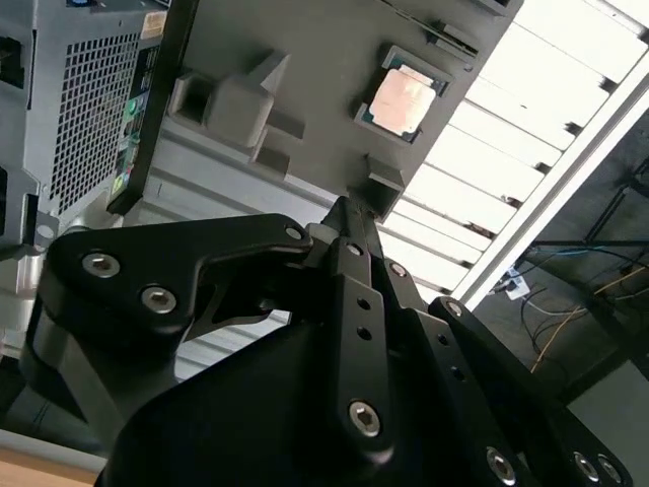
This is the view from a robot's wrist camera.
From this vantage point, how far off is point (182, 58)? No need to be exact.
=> About 0.32 meters
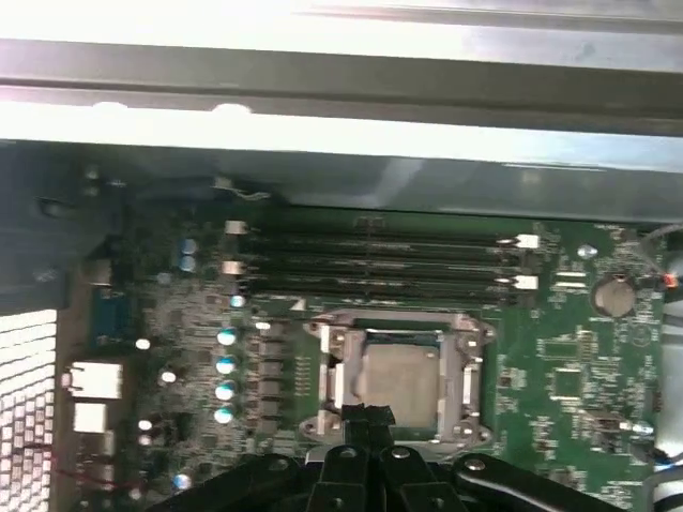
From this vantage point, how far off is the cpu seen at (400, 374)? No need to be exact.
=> About 0.22 meters
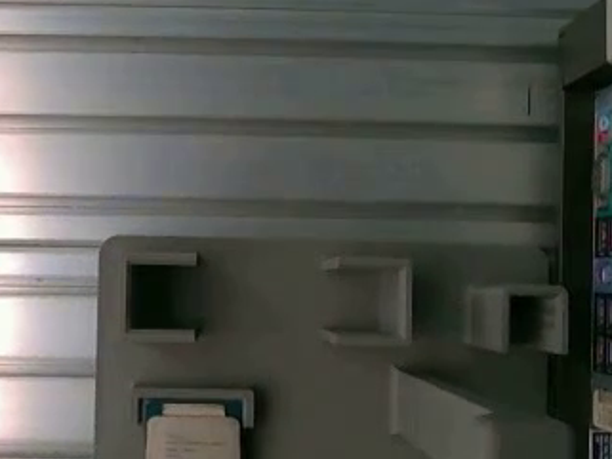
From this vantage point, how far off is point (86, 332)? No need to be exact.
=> About 0.35 meters
